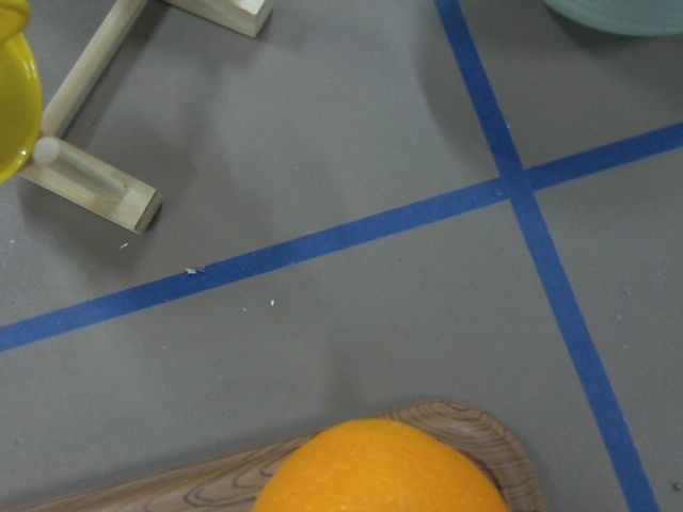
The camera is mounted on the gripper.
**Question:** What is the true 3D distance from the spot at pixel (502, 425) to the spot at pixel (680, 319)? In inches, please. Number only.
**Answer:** 3.1

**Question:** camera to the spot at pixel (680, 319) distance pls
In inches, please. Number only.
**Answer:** 7.2

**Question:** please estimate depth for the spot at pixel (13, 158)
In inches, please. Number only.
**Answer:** 6.9

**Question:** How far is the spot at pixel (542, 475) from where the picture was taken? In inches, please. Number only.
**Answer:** 6.9

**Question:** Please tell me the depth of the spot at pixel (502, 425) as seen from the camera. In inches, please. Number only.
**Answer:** 6.9

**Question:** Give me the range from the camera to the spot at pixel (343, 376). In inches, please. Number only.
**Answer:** 7.4

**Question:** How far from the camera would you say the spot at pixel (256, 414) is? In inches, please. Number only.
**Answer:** 7.4

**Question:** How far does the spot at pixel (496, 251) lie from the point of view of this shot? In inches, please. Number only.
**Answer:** 7.6

